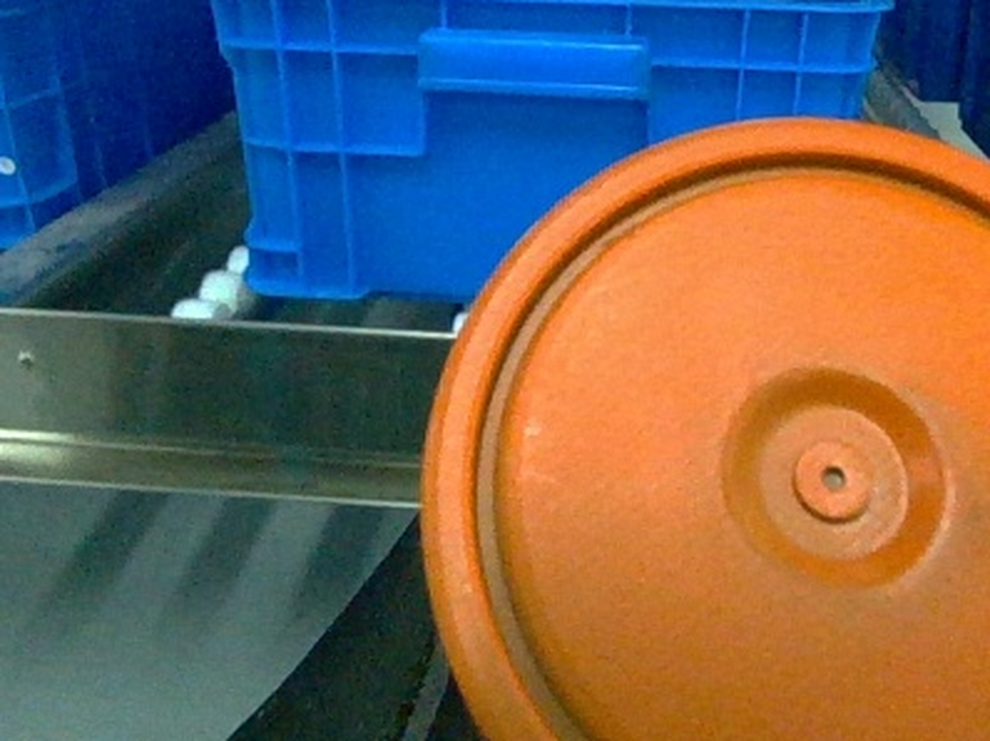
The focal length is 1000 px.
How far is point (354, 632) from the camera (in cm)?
7.1
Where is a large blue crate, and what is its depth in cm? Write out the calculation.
Pixel: (446, 68)
Edge pixels: (244, 134), (870, 44)
Span in pixels = √((870 - 244)² + (134 - 44)²) = 632 px
True span ≈ 30.3 cm
Distance from the camera = focal length · true span / span in pixels = 1000 · 30.3 / 632 = 47.9 cm
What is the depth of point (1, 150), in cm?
54.9
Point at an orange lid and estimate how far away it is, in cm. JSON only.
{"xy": [804, 518], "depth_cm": 6.5}
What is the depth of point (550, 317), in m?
0.066
